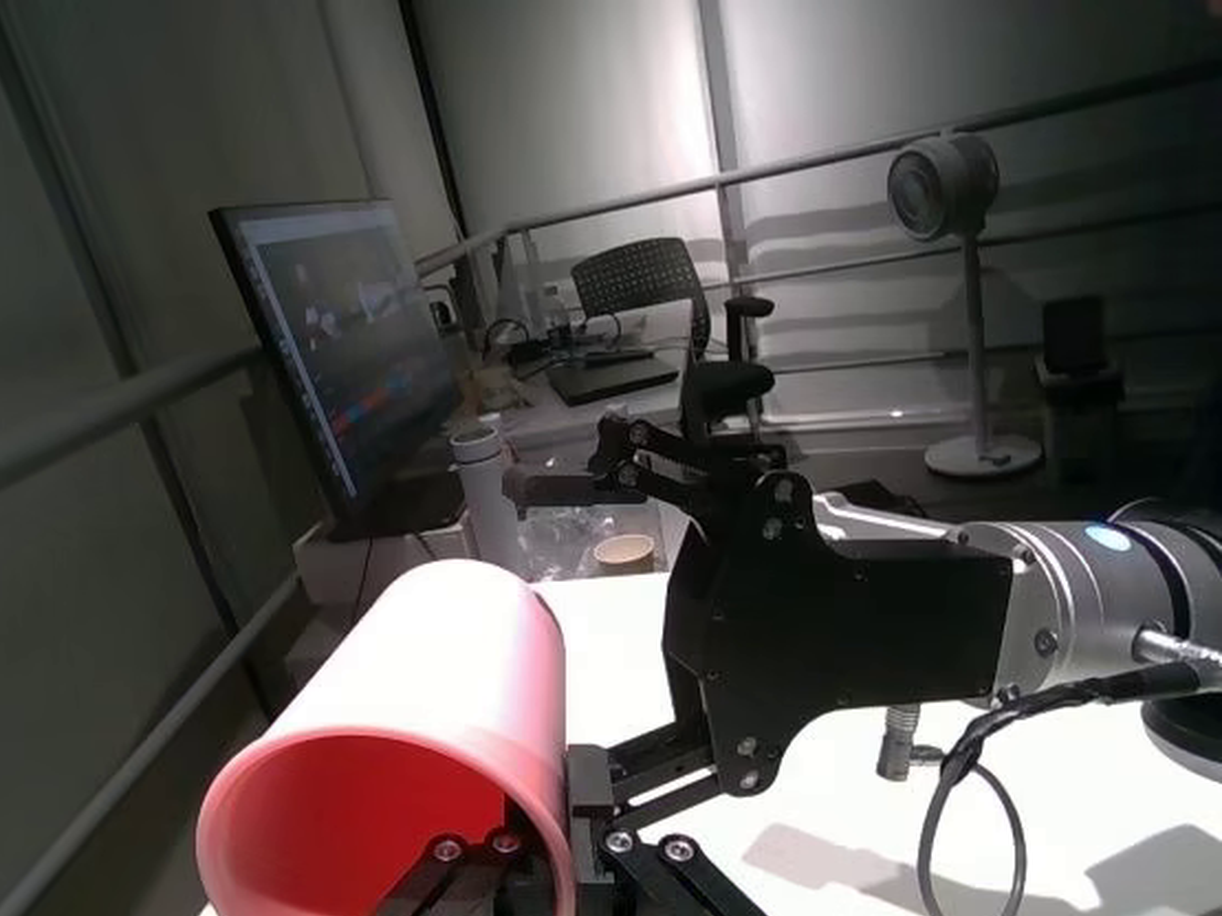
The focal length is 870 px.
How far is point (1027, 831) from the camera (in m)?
0.414
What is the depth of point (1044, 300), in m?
2.661
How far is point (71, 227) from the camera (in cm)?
121.6
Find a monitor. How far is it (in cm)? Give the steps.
Position in the image: (324, 274)
Edges: (298, 206), (403, 460)
Apparent size = √((403 − 298)² + (460 − 206)²) = 275 px
Physical size ≈ 36.1 cm
Distance from the camera = focal length × physical size / apparent size = 870 × 36.1 / 275 = 114.2 cm
